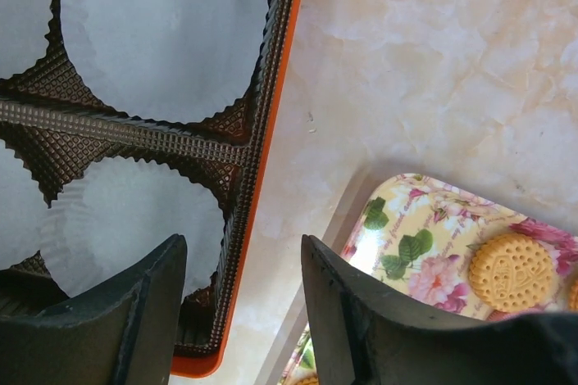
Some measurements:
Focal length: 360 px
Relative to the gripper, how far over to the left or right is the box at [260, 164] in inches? 0.3in to the right
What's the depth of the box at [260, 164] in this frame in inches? ~6.3in
